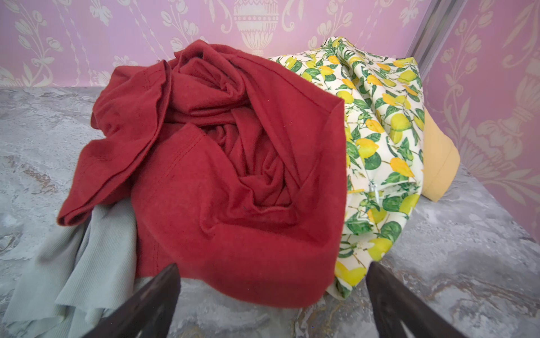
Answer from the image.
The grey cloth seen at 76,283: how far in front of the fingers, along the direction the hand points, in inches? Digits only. 1.1
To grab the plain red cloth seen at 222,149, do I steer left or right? left
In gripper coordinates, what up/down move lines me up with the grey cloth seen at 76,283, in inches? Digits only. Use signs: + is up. -2.0
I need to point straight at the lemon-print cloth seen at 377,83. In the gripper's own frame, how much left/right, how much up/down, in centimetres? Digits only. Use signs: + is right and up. [14.0, 6.5]
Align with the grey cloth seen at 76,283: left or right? left
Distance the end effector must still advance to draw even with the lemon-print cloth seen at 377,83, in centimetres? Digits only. 19.8
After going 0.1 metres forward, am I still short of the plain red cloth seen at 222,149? no
